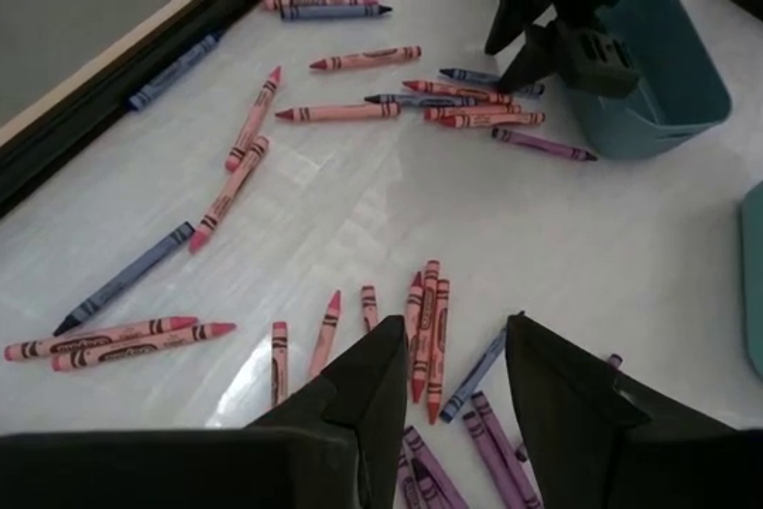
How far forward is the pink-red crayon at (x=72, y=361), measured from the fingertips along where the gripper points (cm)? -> approximately 11.1 cm
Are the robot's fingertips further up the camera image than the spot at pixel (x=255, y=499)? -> yes
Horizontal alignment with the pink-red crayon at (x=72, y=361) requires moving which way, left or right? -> left
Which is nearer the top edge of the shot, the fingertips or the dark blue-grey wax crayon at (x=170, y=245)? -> the dark blue-grey wax crayon at (x=170, y=245)
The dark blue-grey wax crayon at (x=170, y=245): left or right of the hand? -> left
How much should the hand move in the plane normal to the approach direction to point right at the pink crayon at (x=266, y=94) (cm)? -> left by 11.7 cm, up by 5.5 cm
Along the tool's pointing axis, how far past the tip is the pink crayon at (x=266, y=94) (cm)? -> approximately 25.0 cm
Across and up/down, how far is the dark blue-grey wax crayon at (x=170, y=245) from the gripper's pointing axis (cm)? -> left by 15.8 cm, down by 3.1 cm
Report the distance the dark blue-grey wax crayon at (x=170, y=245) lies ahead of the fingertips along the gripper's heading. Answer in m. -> approximately 0.164 m
